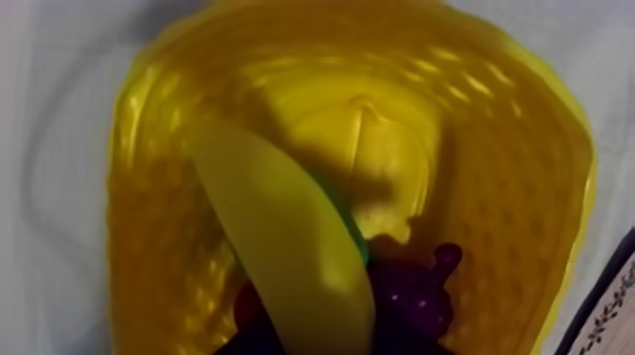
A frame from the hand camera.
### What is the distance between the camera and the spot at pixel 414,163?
20.7 cm

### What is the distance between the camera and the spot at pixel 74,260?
28.3 cm

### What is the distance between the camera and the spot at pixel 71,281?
28.8 cm

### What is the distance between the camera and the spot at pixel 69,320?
30.0 cm

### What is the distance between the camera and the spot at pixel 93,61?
24.3 cm

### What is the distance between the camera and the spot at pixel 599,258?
22.3 cm

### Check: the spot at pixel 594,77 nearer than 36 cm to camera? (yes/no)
yes

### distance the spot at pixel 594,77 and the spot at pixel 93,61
38.9 cm

